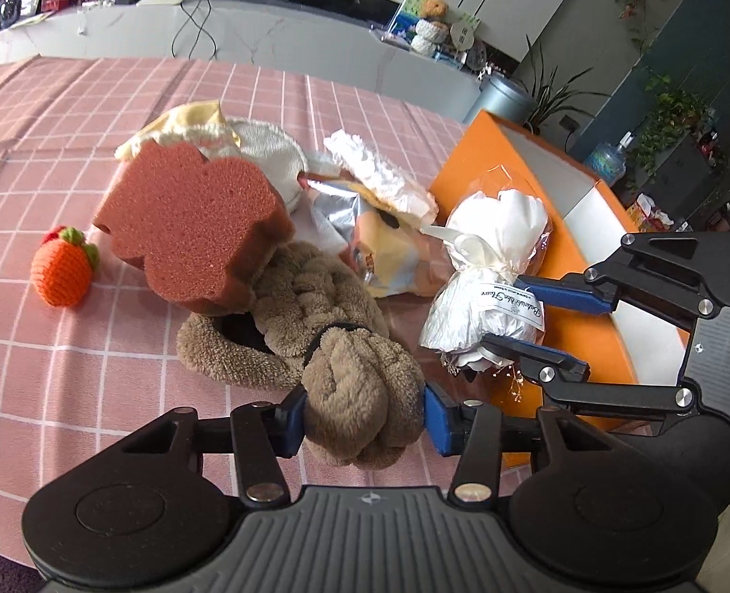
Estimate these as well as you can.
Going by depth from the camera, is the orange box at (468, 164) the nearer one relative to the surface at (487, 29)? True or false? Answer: true
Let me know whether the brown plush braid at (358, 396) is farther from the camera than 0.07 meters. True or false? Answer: true
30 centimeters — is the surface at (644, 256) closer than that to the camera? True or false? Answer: true
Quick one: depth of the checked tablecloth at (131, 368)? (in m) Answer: about 0.168 meters
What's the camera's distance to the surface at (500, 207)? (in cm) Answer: about 19.5 centimeters
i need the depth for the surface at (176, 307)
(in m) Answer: about 0.200 meters
